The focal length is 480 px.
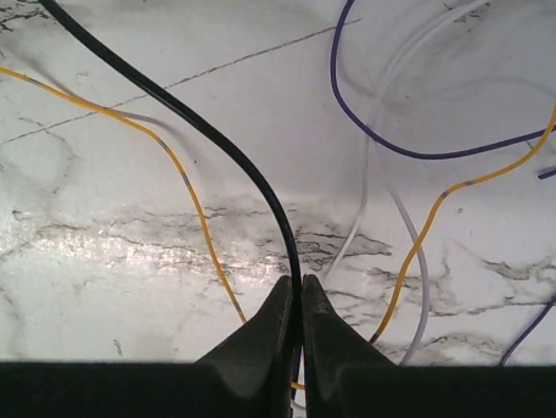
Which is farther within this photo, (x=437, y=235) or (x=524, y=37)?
(x=437, y=235)

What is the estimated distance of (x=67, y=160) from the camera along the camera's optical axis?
0.175 m

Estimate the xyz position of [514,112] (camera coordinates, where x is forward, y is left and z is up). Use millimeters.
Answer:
(168, -85, 35)

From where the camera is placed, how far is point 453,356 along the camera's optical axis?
0.680 feet

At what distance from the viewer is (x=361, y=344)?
89 millimetres

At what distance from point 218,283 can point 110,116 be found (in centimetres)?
7.4

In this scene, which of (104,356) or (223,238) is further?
(104,356)

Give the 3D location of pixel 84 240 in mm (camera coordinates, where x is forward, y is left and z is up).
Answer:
(187, 74, -12)

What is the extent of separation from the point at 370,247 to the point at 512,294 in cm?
6.7

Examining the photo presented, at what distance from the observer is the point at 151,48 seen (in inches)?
6.34

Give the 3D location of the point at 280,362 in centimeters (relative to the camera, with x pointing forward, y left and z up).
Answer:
(8.0, 0.0, -2.6)

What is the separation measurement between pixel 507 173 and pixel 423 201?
0.033 m

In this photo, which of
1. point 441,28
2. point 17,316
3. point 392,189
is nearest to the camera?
point 441,28

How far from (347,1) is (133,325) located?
14.9cm

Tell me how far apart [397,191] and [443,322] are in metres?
0.065

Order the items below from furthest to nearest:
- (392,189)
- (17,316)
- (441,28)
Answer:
(17,316) → (392,189) → (441,28)

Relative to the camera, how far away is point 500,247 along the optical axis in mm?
188

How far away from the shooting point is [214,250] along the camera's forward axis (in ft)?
0.617

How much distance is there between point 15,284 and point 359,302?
0.139m

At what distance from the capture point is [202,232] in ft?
0.607

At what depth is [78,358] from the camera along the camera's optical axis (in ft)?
0.680

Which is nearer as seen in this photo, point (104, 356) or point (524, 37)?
point (524, 37)

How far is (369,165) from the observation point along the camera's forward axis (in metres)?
0.175
